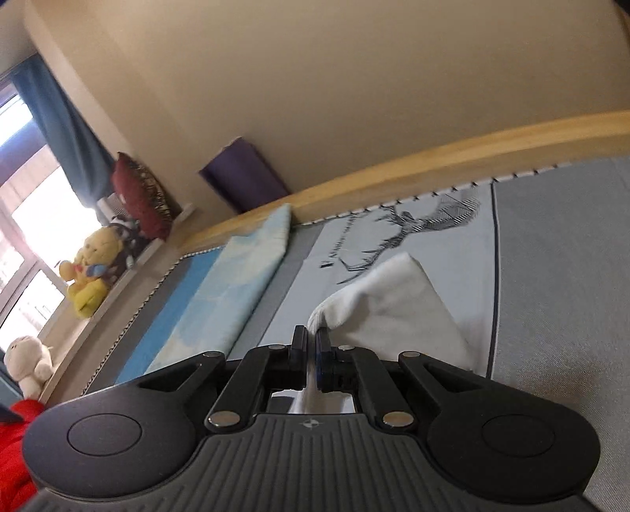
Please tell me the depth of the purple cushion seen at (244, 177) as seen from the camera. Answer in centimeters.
It's 96.2 centimeters away.
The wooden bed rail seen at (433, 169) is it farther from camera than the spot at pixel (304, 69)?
no
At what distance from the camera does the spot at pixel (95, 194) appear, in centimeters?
The spot at pixel (95, 194) sits about 118.2 centimeters away.
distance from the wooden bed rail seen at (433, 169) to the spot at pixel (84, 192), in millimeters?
Approximately 1625 millimeters.
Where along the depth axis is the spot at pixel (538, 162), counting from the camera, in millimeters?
About 291 millimeters from the camera.
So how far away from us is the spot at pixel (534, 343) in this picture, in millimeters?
Roughly 181 millimeters.
